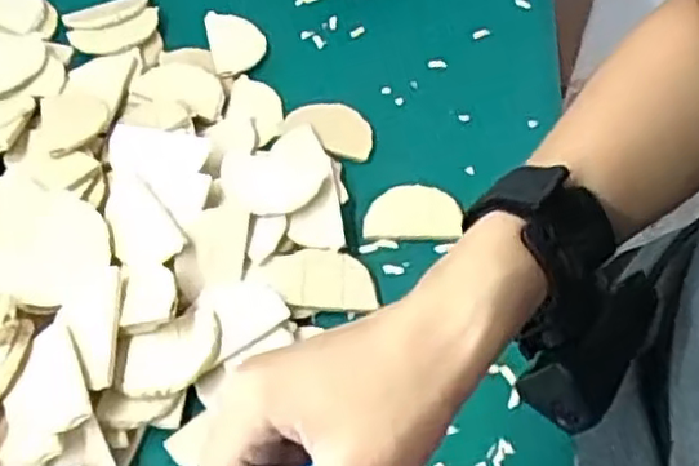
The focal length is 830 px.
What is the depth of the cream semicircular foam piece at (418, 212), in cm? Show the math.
Edge pixels: (364, 216), (462, 216)
Physical size ≈ 6.9 cm
Size in pixels = 462 − 364 = 98 px
Depth = focal length × physical size ÷ size in pixels = 830 × 6.9 ÷ 98 = 58.4 cm
